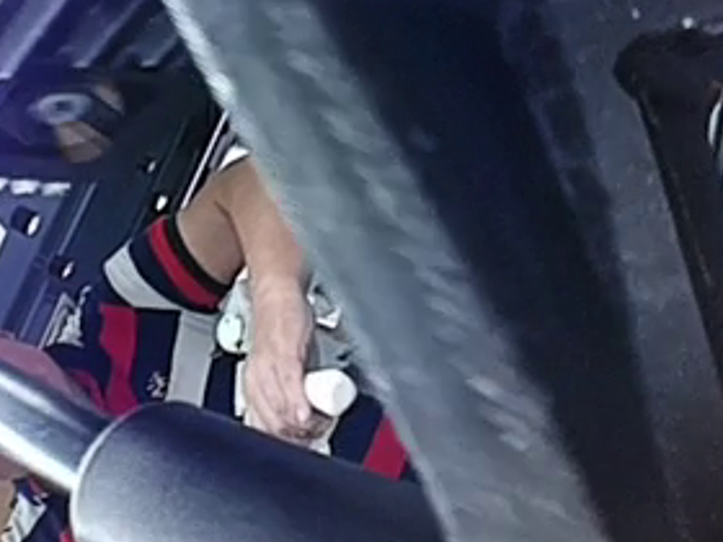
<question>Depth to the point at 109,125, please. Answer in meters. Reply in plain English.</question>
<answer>Looking through the camera, the point at 109,125 is about 0.11 meters away.</answer>
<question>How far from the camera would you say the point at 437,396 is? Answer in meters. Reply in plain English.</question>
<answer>From the viewpoint of this photo, the point at 437,396 is 0.04 meters away.</answer>
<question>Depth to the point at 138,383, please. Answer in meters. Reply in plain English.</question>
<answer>The point at 138,383 sits 1.03 meters from the camera.</answer>
